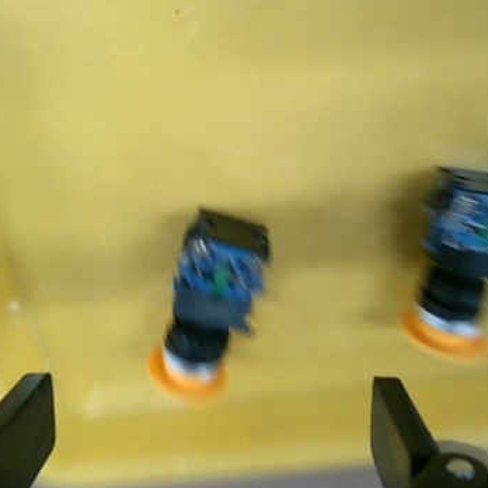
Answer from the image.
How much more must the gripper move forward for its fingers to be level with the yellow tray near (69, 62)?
Close to 6.2 cm.
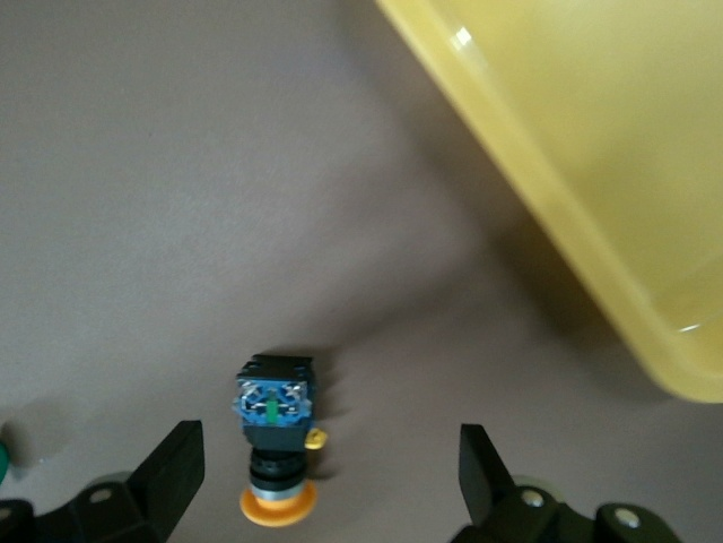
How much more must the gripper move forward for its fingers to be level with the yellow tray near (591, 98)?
Close to 4.7 cm.
